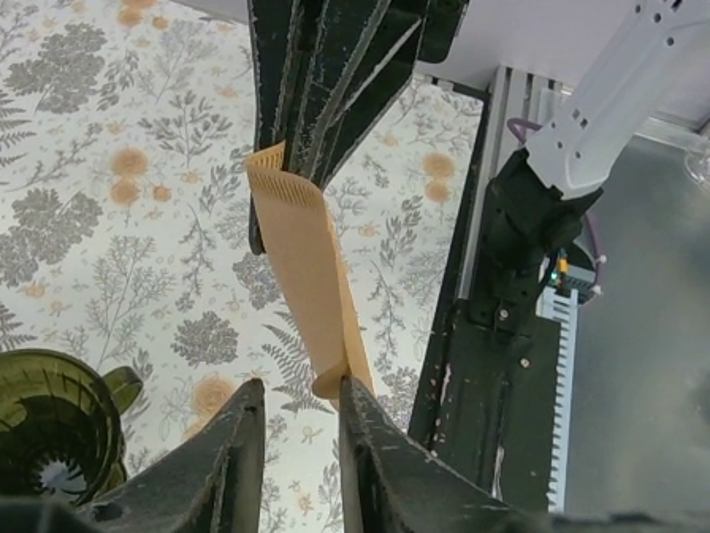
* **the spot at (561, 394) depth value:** 624 millimetres
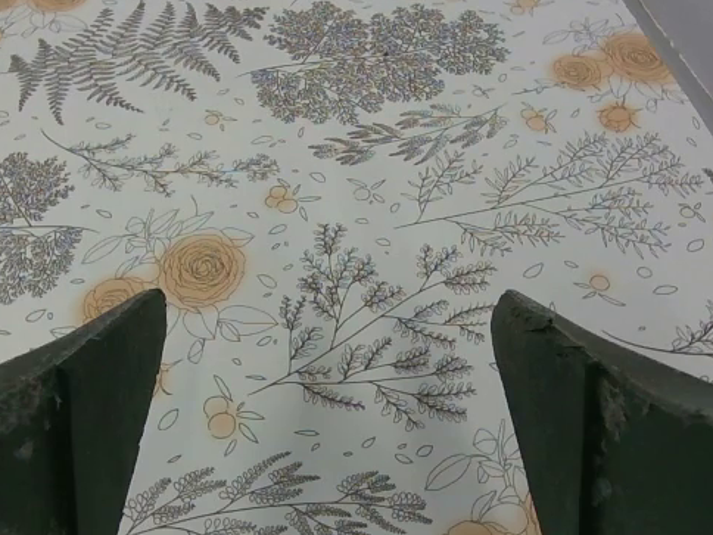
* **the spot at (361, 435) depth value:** 226 millimetres
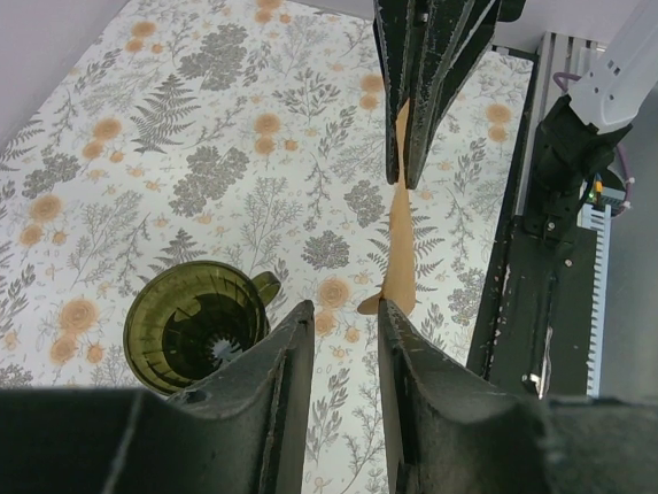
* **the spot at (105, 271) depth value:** 587 millimetres
